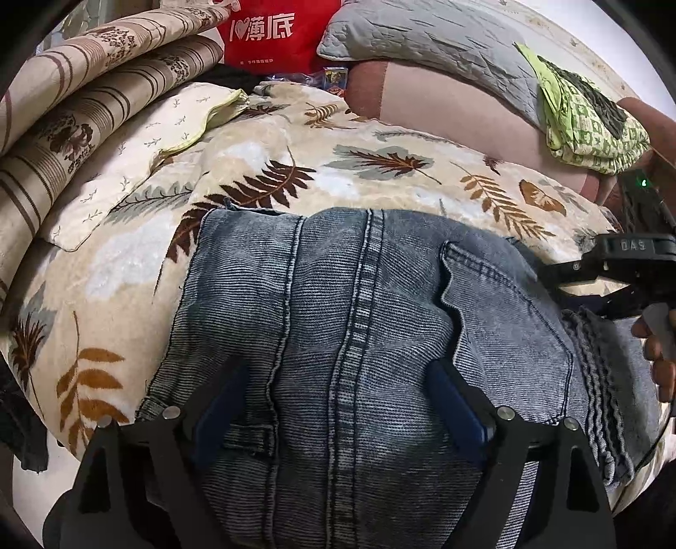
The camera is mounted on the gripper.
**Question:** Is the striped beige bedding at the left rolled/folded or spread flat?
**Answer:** Rolled or folded up

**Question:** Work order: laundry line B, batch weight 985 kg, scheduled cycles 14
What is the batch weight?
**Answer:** The batch weight is 985 kg.

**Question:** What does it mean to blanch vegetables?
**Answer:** Boil briefly, then cool in ice water

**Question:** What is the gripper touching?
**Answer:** The gripper's jaws are touching a grey denim garment.

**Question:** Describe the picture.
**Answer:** A gripper reaches onto a grey denim garment lying on a leaf-patterned bedspread, with a grey pillow, a red bag and folded fabrics behind it and a second hand-held device at the right.

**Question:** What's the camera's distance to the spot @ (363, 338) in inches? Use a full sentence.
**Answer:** The estimated depth of the spot @ (363, 338) from the camera is 4.1 inches.

